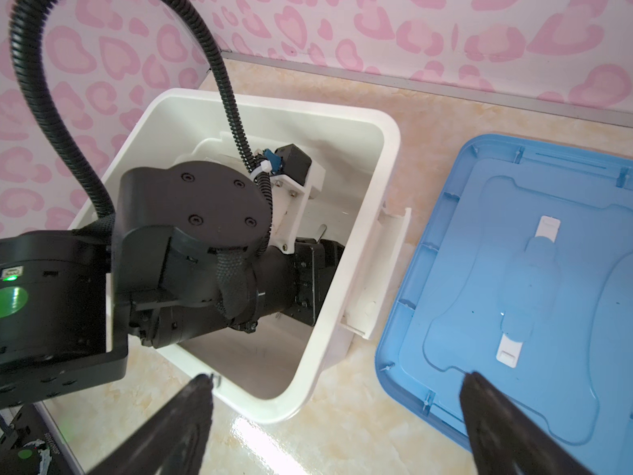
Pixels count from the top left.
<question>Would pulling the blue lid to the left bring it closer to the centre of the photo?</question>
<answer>Yes.</answer>
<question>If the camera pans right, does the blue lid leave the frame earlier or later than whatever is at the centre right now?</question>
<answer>Later.</answer>
